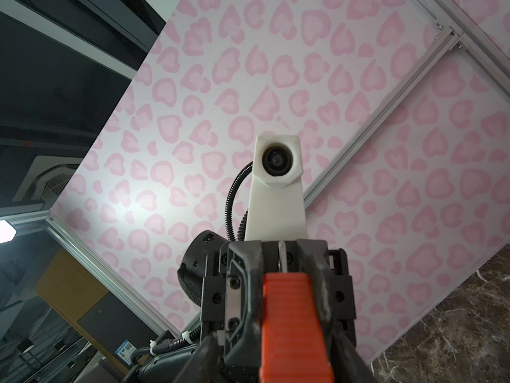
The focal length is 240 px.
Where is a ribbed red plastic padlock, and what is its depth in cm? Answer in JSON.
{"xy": [296, 330], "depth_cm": 7.8}
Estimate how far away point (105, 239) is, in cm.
71.7
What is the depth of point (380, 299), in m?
0.66
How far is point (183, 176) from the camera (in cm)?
66.6
